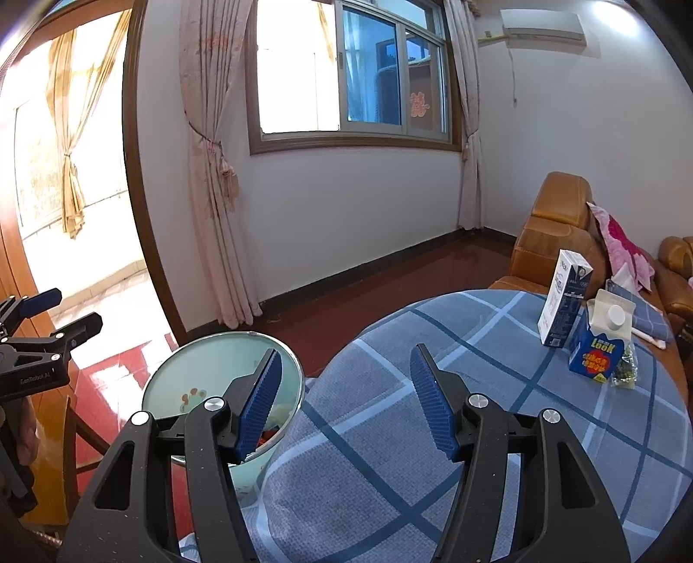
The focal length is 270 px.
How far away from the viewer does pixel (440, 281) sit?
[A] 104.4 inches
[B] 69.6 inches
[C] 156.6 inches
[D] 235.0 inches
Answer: B
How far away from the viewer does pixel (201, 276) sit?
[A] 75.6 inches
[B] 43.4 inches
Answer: B
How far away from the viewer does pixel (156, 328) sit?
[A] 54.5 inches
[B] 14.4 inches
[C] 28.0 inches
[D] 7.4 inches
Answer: A
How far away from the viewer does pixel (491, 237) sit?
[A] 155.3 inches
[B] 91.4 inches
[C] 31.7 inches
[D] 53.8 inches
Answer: B
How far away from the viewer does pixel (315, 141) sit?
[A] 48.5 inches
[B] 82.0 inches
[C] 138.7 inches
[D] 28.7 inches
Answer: A
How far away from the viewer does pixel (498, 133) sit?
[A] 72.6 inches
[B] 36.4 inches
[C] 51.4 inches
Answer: A
